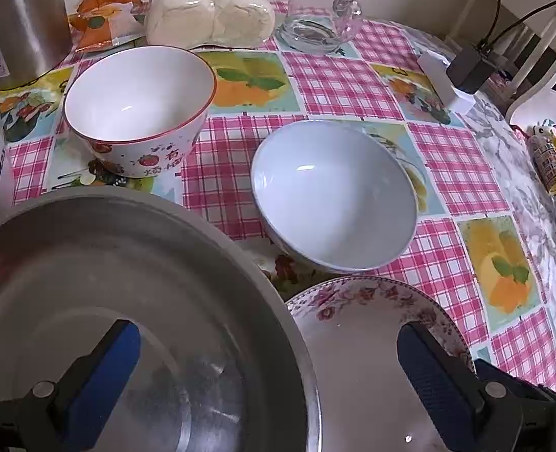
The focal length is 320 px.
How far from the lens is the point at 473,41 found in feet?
1.837

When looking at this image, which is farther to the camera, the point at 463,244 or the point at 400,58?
the point at 400,58

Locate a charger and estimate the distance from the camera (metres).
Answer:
[466,71], 0.335 metres

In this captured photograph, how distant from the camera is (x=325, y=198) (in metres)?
0.235

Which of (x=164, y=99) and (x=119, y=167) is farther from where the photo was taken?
(x=164, y=99)

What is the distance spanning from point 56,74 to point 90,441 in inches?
14.82

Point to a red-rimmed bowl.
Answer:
(137,102)

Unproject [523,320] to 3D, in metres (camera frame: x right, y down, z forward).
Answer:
(0.262, 0.097, 0.246)

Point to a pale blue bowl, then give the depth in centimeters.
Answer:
(333, 195), 23.8 centimeters

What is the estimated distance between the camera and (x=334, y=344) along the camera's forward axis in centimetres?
19.8

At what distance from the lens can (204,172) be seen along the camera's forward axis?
242 millimetres

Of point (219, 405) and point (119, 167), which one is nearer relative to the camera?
point (219, 405)

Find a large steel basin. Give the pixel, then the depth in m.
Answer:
[63, 292], 0.150 m

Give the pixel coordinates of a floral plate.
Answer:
(370, 394)

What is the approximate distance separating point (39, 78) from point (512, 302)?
0.581m

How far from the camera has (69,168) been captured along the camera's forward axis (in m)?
0.217

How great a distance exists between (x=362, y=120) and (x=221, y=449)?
0.312 meters

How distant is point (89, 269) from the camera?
0.515 ft

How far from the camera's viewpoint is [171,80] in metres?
0.235

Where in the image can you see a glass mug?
(324, 5)

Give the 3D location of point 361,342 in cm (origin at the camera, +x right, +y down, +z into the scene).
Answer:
(5.9, 8.0, 20.3)

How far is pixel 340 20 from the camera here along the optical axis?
1.016 ft

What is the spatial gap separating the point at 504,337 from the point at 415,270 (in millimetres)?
127
